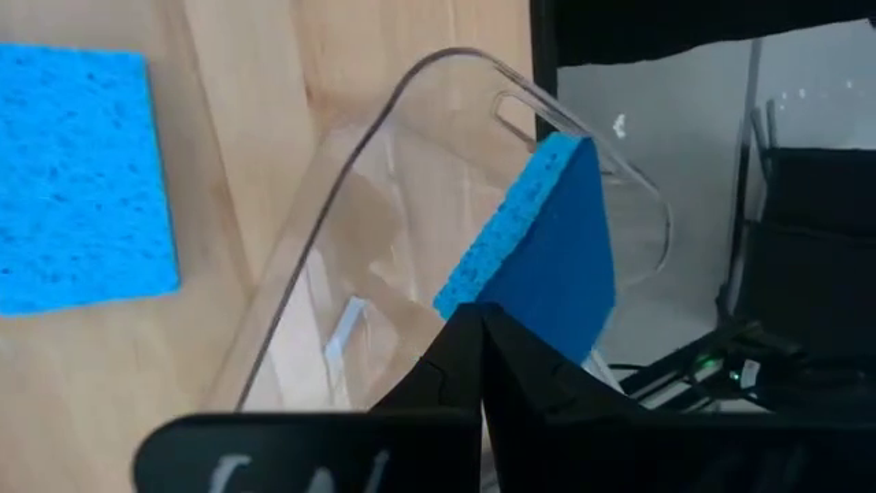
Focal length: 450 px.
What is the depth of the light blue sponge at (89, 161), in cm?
18.3
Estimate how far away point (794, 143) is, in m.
2.067
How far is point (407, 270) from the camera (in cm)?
27.7
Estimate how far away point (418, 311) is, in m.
0.287
